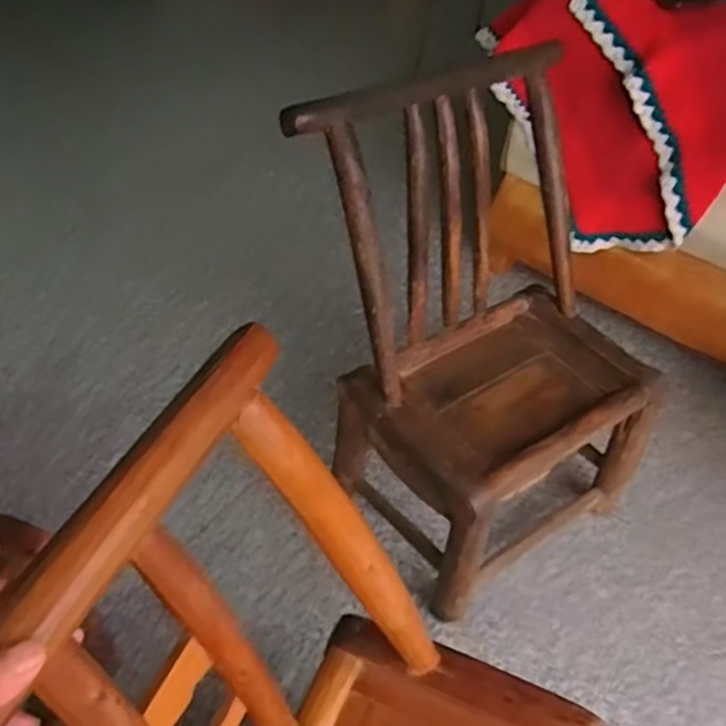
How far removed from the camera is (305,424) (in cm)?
118.9

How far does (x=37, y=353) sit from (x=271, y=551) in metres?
0.580

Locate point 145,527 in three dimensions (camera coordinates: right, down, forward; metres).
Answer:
(-0.118, 0.089, 0.382)

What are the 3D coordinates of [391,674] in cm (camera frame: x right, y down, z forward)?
(2.5, 28.1, 63.3)

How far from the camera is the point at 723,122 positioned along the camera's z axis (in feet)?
3.380

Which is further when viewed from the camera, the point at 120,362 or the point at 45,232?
the point at 45,232

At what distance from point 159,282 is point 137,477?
3.481 ft

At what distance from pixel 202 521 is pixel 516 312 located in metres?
0.555

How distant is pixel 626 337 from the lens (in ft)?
4.521

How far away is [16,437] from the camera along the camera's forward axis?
111.3 cm

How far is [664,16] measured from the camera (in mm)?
1044

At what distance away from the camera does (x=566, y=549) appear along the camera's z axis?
3.429 feet

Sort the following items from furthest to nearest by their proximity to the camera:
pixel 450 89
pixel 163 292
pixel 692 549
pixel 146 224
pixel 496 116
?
pixel 146 224 > pixel 163 292 > pixel 496 116 > pixel 692 549 > pixel 450 89

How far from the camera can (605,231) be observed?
48.59 inches

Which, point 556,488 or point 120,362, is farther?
point 120,362

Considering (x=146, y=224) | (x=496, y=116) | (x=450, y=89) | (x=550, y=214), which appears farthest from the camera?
(x=146, y=224)

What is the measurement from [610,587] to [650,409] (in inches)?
10.86

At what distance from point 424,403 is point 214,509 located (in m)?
0.395

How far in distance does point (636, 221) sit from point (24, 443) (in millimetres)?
1064

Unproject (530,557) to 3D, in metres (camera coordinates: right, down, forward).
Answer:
(0.249, 0.288, 1.041)

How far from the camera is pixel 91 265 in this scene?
1.401 metres

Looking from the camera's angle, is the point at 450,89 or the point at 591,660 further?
the point at 591,660

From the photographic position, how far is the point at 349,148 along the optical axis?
750 millimetres
